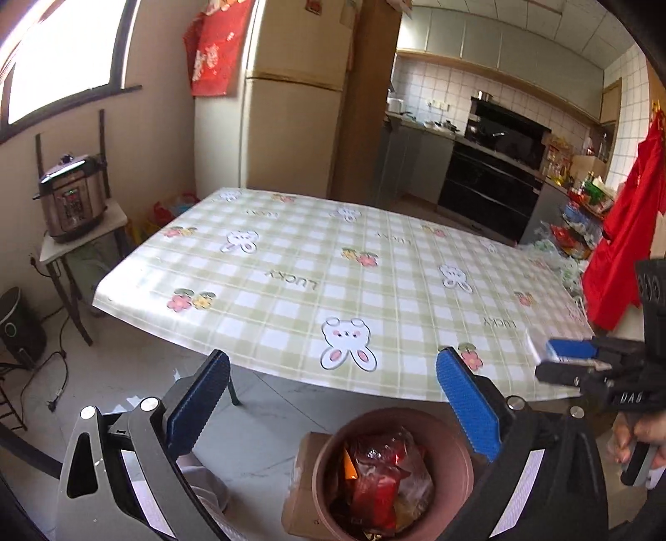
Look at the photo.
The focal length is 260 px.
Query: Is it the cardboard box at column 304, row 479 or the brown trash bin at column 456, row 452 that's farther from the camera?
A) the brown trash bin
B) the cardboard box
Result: B)
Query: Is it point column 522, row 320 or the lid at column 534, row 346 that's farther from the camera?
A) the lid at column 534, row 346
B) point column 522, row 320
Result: B)
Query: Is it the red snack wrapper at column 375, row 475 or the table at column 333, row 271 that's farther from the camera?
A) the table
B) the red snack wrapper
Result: A)
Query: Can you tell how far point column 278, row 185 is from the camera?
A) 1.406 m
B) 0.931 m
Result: B)
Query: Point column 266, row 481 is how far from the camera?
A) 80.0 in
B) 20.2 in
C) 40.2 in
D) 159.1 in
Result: B)
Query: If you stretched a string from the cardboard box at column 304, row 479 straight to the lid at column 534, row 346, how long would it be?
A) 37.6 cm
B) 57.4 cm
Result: B)
